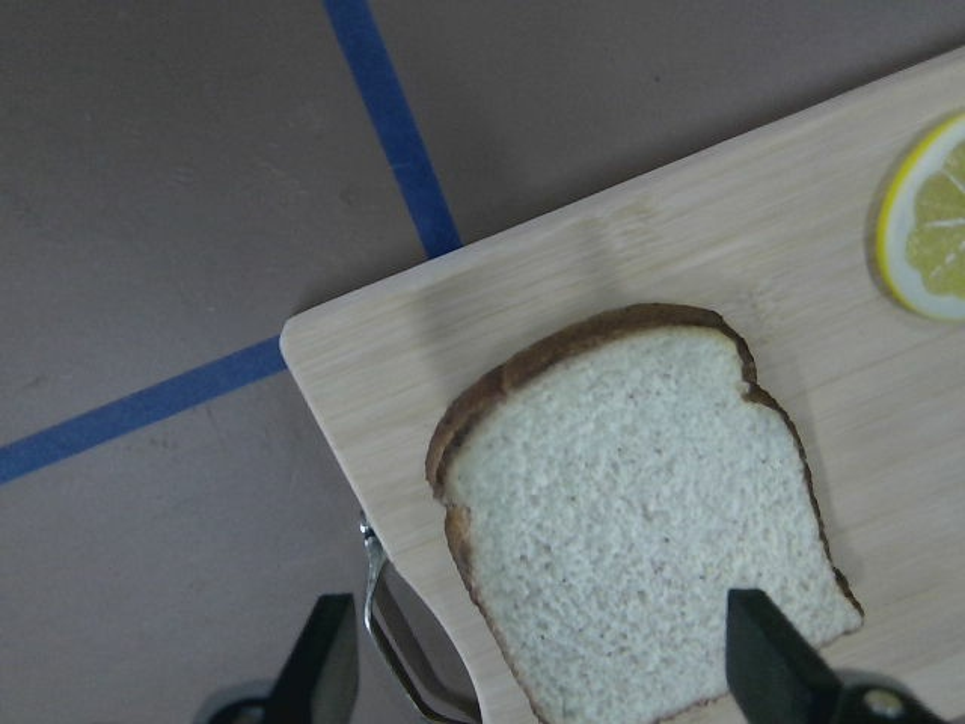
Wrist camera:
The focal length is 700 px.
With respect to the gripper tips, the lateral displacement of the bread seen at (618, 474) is 1.0 in right.
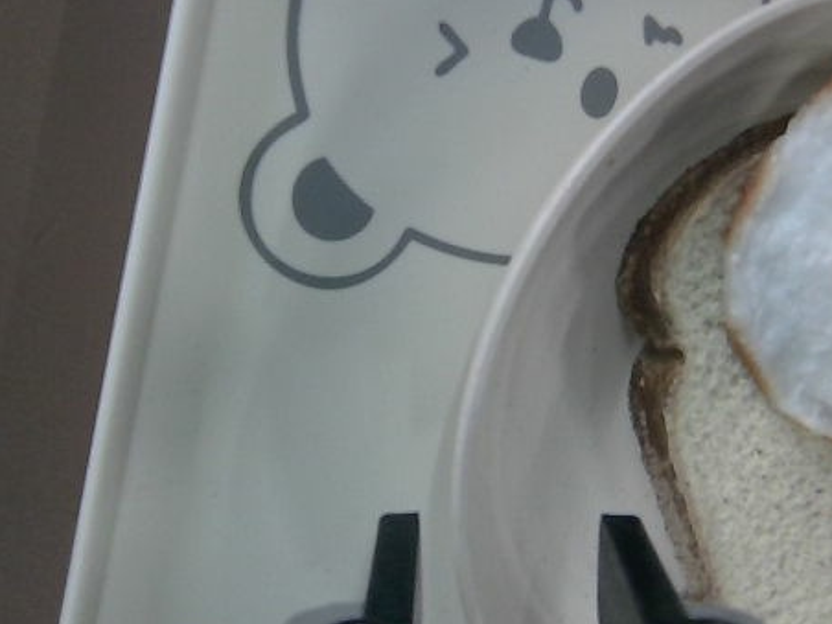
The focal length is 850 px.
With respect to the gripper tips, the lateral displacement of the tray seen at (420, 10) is 0.7 in left.
